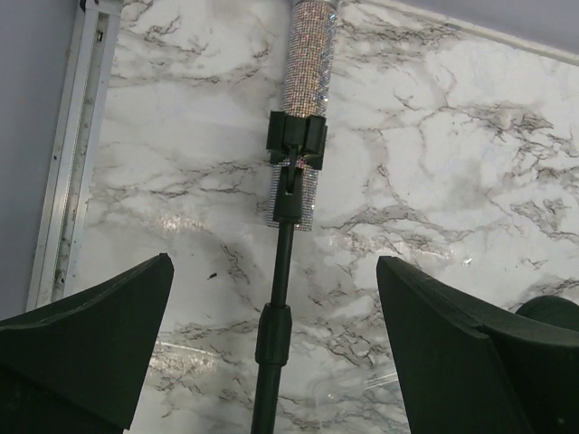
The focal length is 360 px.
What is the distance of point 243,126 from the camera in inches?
12.29

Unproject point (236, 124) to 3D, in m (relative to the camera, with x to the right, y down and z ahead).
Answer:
(-0.049, -0.085, 0.311)

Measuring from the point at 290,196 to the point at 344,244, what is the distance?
10.5 cm

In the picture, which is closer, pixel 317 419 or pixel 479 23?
pixel 317 419

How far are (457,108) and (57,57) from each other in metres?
0.367

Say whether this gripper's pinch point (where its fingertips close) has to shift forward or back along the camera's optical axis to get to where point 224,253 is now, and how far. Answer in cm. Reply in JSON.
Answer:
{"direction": "forward", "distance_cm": 16.0}

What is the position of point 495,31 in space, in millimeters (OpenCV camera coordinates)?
(210, -197, 362)

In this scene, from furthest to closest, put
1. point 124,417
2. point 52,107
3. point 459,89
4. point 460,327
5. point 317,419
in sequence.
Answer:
point 459,89
point 317,419
point 52,107
point 124,417
point 460,327

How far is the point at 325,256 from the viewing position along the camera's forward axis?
0.327 metres

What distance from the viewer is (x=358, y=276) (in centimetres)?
33.3

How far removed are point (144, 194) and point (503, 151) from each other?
353 millimetres

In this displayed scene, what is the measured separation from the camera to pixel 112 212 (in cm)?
29.2

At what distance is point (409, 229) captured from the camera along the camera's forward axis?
34.3 centimetres

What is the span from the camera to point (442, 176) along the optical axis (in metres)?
0.350

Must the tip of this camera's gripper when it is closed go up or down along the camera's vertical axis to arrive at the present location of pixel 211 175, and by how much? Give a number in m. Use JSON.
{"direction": "up", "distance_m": 0.058}

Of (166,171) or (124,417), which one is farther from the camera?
(166,171)

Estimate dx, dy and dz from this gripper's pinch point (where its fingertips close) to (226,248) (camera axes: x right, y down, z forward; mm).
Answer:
(-51, 5, 161)

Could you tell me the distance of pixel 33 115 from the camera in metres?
0.279

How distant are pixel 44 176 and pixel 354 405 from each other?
0.344m

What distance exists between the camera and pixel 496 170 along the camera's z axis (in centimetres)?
36.2

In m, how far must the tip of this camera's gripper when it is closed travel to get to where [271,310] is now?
0.112

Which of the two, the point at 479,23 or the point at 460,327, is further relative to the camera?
the point at 479,23

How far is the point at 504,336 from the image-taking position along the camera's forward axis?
6.6cm

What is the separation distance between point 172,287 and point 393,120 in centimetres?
25.5

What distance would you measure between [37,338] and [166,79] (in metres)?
0.277

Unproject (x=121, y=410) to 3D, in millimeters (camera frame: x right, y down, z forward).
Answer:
(-50, 56, 103)

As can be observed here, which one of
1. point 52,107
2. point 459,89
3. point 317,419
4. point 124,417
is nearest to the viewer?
point 124,417
